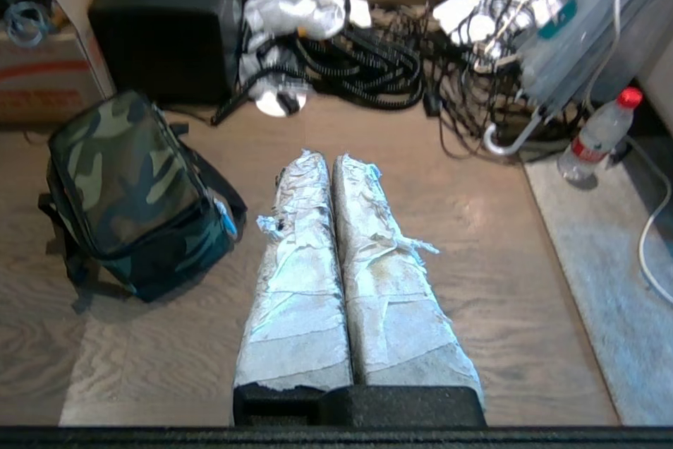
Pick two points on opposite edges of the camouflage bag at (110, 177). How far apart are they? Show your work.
Physical span: about 34.1 cm
Edges: (68, 122), (187, 279)
Span in pixels = sqrt((187 - 68)^2 + (279 - 122)^2) = 197 px
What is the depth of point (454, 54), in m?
1.08
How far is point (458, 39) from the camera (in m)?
1.08
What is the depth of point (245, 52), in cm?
105.5
